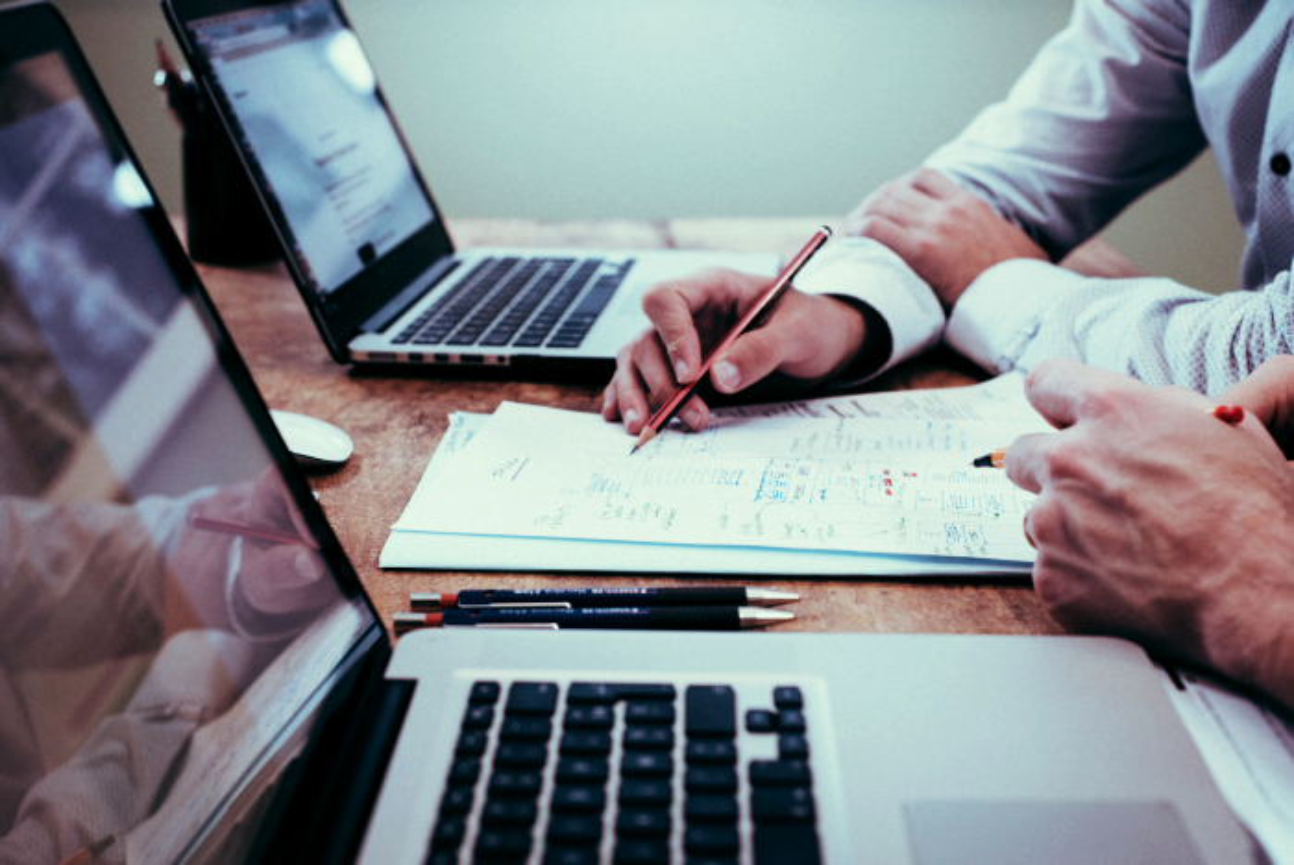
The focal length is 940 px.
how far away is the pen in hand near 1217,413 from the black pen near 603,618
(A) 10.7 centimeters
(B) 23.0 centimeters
B
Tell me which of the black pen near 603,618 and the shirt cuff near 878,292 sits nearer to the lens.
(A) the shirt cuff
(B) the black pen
B
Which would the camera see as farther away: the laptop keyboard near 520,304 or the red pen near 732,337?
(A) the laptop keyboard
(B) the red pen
A
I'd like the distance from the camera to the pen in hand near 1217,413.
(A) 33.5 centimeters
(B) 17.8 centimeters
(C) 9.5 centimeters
A
